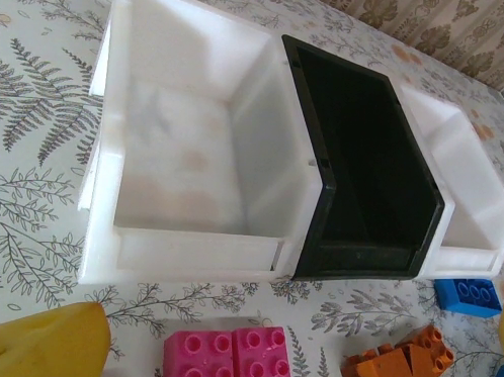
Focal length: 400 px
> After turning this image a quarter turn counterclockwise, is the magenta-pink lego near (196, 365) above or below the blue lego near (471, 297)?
below
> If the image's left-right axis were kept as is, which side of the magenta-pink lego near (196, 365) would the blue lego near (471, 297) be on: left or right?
right
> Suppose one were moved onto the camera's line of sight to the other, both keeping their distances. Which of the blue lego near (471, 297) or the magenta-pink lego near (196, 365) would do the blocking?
the magenta-pink lego
